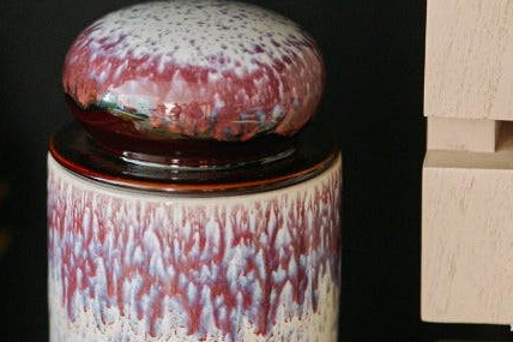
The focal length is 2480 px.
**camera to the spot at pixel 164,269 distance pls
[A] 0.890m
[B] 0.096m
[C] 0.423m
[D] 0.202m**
A

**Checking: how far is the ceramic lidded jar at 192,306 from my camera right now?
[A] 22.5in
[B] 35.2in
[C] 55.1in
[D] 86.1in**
B

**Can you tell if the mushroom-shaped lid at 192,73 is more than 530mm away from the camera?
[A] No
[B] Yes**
B

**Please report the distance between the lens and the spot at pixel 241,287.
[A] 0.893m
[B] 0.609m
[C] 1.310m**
A

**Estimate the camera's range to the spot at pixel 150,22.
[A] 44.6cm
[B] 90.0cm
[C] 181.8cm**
B

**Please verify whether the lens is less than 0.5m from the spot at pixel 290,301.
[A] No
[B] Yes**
A

